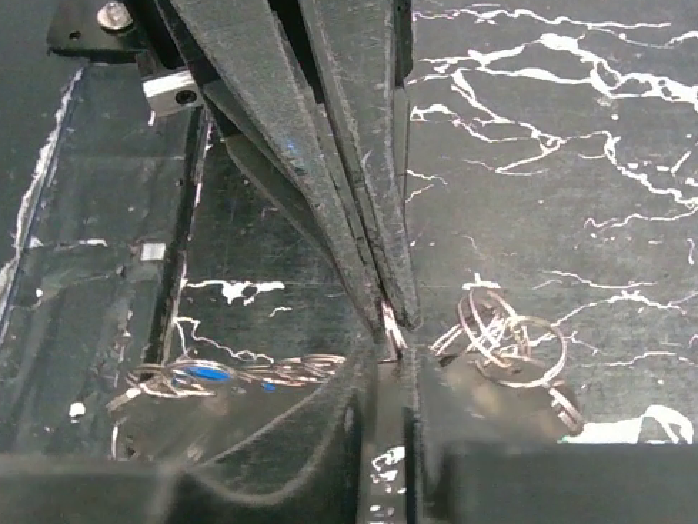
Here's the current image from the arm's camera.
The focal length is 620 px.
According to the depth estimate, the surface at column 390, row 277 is 142 millimeters from the camera.
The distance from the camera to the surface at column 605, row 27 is 344 millimeters.
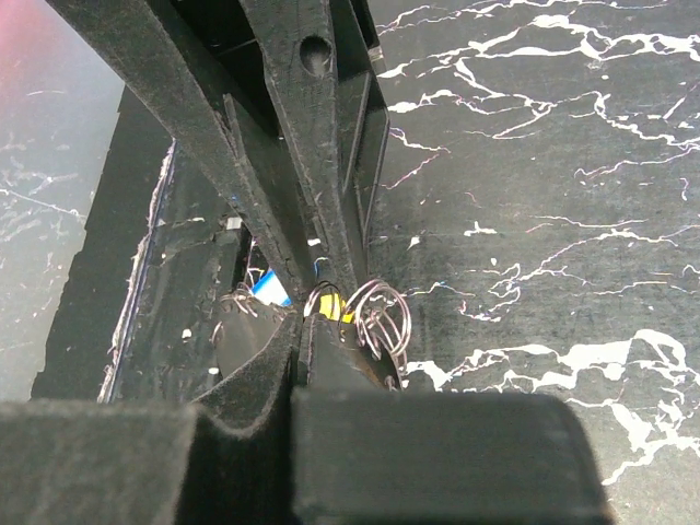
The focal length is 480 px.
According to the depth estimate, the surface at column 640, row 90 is 275 millimeters from the camera.
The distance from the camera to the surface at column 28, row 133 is 379 millimeters.
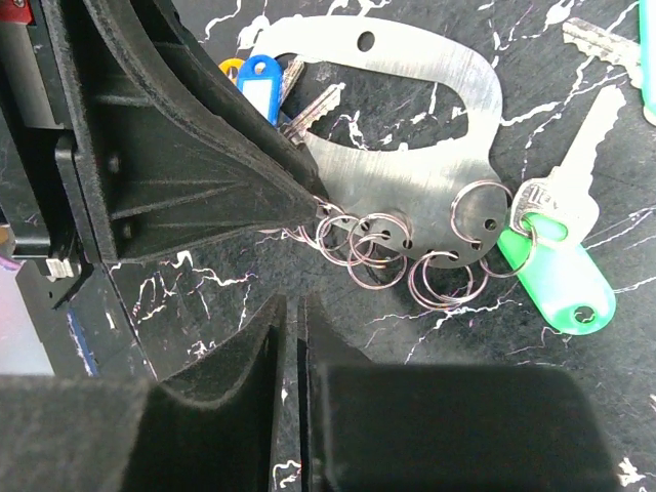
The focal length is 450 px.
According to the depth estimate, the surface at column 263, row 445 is 93 millimeters from the camera.
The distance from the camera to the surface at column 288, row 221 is 177 millimeters.
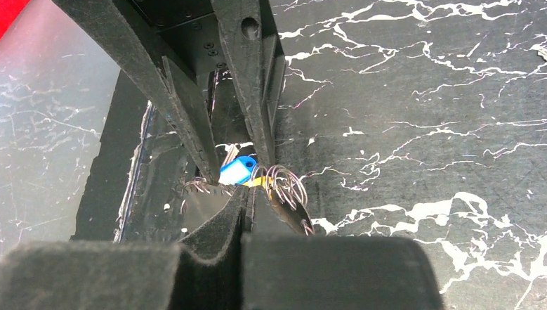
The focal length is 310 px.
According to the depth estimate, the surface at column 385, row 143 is 245 millimeters from the camera.
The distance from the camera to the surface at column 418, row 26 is 287 millimeters.
